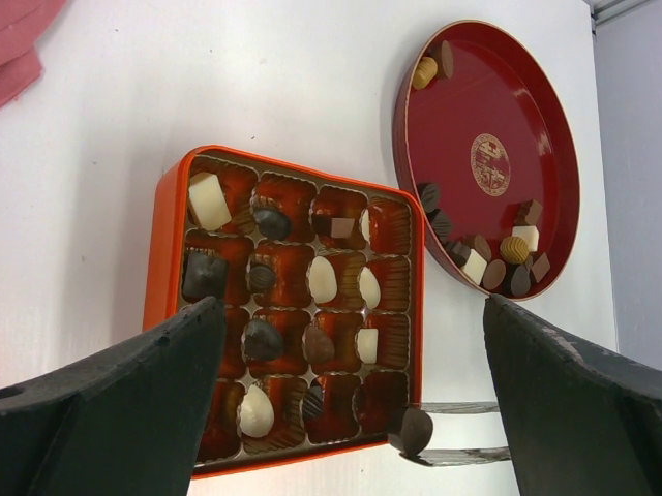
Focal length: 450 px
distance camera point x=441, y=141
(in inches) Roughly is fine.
17
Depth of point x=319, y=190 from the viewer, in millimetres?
310
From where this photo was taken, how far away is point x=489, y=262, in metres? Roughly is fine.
0.44
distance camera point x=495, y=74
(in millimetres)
508
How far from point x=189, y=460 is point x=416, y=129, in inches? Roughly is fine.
14
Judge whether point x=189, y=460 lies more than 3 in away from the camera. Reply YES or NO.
YES.
